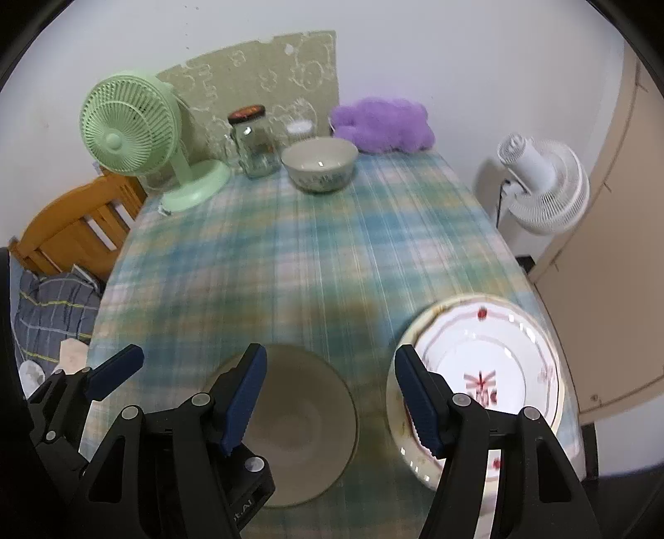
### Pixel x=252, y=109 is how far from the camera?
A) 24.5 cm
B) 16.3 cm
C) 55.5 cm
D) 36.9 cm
D

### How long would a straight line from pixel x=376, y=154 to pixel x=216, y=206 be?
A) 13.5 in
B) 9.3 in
A

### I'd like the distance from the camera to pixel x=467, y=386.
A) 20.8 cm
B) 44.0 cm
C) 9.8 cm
A

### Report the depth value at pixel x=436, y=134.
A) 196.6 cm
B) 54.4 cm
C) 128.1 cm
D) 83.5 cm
B

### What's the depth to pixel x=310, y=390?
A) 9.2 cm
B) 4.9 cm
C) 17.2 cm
C

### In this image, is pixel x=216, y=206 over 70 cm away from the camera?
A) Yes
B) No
B

